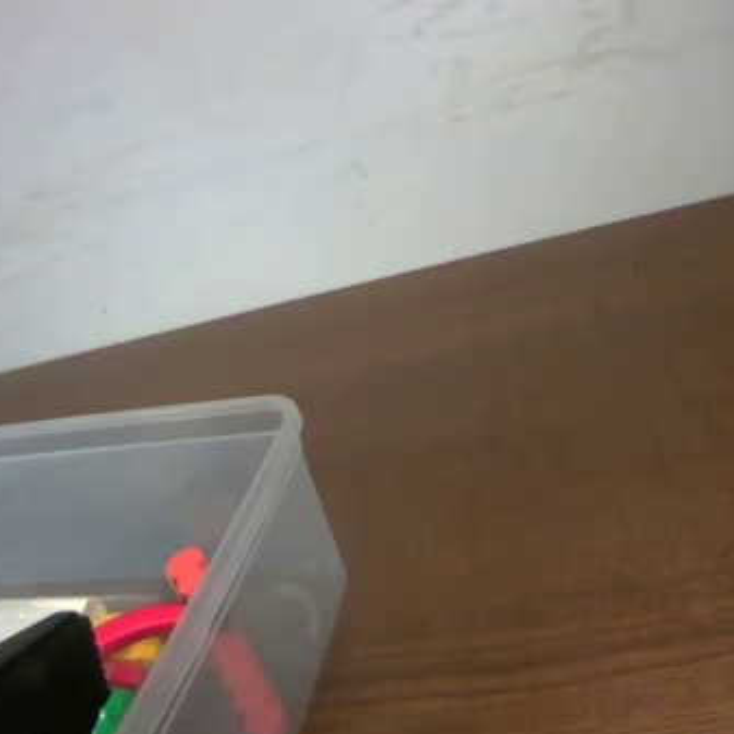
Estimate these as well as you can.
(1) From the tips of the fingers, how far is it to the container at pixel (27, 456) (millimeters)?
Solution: 311
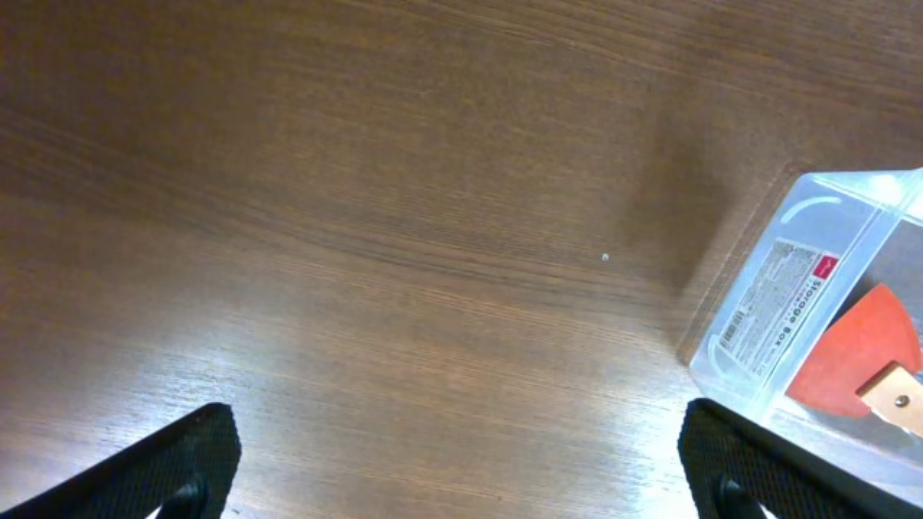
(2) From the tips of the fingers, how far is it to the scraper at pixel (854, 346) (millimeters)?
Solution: 357
